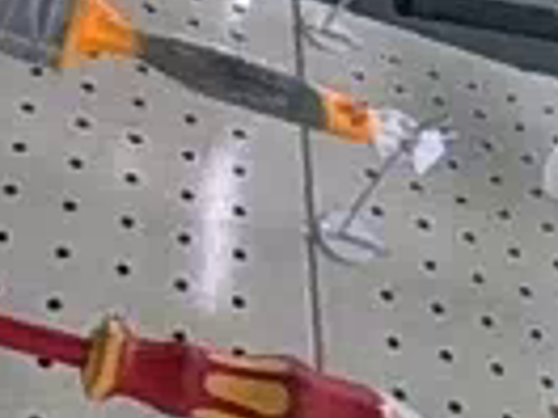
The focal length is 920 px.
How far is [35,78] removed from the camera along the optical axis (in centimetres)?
48.0

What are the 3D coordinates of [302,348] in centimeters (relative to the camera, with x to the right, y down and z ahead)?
(0.9, 6.6, 44.1)

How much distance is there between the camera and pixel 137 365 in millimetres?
275

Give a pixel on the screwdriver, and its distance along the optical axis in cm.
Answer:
(238,394), 28.4 cm

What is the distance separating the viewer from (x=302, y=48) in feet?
1.99

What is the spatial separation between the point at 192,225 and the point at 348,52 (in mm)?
216

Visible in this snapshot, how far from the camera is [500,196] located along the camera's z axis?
592 mm

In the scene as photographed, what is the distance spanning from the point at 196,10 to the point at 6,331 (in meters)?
0.36

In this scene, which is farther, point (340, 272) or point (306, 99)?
point (340, 272)

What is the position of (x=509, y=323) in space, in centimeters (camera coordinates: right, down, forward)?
(12.0, 6.2, 51.8)

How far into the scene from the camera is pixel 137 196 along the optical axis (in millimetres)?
457

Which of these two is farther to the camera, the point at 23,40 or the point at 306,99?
the point at 306,99

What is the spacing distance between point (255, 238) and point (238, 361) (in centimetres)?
18.8

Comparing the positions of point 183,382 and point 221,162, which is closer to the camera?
point 183,382

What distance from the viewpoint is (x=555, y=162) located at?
0.47 m

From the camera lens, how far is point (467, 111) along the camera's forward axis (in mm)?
639

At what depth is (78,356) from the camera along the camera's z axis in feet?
0.91

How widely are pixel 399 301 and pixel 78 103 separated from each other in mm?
197
